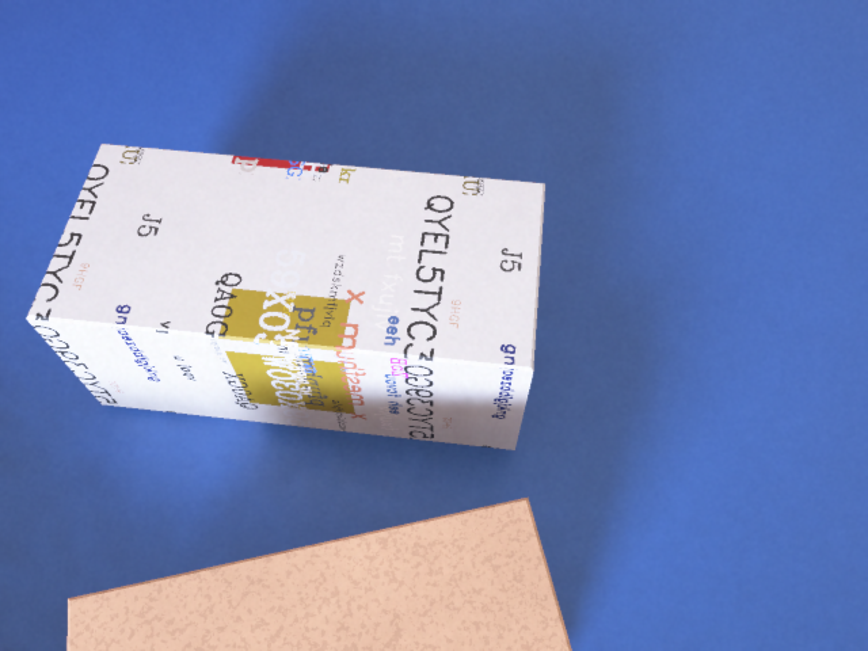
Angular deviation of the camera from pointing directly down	30°
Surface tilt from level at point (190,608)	0°
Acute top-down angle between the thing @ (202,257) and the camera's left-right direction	7°
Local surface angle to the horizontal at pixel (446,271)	0°
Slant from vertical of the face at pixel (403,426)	0°
